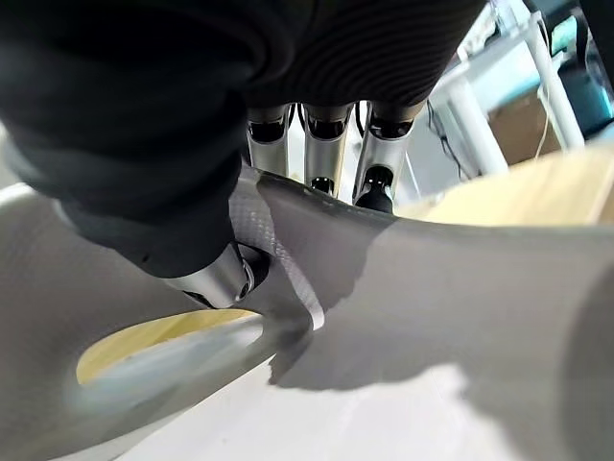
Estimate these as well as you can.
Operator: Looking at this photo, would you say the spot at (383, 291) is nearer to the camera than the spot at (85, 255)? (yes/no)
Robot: No.
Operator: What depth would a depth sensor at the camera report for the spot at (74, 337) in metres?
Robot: 0.100 metres.
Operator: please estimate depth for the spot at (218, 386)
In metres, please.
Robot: 0.119 metres.
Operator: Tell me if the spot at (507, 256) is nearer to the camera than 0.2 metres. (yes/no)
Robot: Yes.
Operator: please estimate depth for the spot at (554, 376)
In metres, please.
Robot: 0.098 metres.
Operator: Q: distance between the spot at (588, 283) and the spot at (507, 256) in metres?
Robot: 0.028 metres.
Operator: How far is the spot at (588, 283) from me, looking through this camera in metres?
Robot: 0.107 metres.
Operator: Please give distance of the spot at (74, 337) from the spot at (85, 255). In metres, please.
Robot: 0.031 metres.
